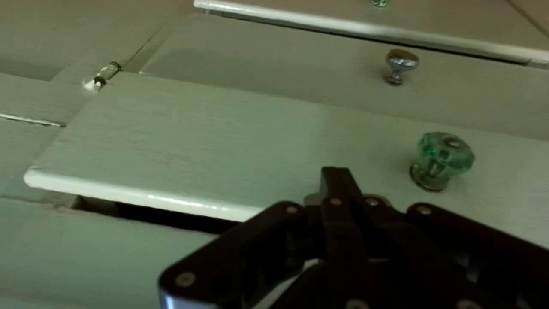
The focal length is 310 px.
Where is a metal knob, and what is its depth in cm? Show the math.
Location: (401, 64)
Edge pixels: (401, 84), (402, 50)
Apparent size = sqrt((402 - 401)^2 + (84 - 50)^2) = 34 px
Real size ≈ 3.1 cm
Distance from the camera = focal length * real size / apparent size = 310 * 3.1 / 34 = 28.3 cm
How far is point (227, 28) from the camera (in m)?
0.35
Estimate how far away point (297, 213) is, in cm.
11.8
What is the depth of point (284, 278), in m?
0.12
